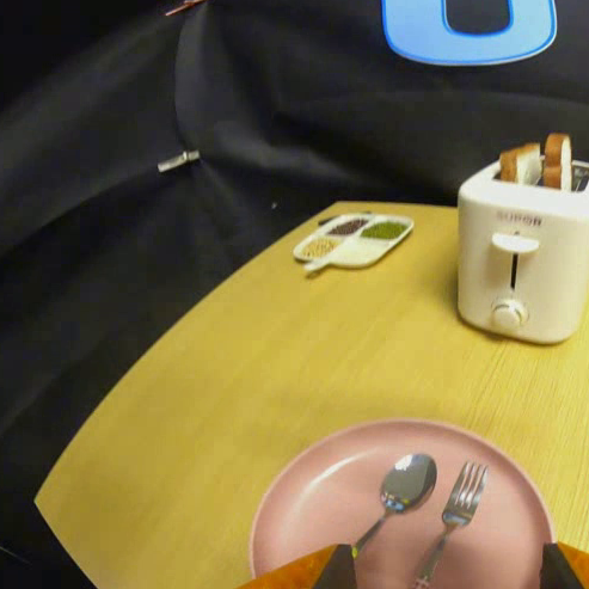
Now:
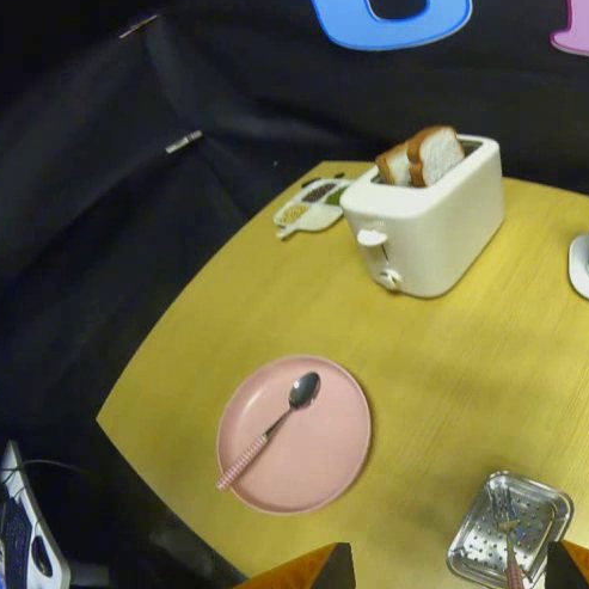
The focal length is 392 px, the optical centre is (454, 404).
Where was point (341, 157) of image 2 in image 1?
[359, 198]
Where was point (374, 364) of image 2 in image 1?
[503, 428]
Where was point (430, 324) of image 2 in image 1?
[561, 376]
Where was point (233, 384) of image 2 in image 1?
[261, 461]
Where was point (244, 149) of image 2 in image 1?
[240, 184]
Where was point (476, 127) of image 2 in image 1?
hidden
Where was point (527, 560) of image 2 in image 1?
out of view
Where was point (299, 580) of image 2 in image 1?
on the gripper
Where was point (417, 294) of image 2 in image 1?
[533, 338]
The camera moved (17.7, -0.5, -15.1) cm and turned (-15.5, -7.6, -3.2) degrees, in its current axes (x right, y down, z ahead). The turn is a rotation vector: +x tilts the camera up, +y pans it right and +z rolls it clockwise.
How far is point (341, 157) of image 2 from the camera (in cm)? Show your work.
In image 1: (359, 198)
Lens distortion: too large to triangulate
Depth by eye ≈ 70.8 cm
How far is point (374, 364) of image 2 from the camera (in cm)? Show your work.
In image 1: (503, 428)
Lens distortion: too large to triangulate
Depth by eye ≈ 45.2 cm
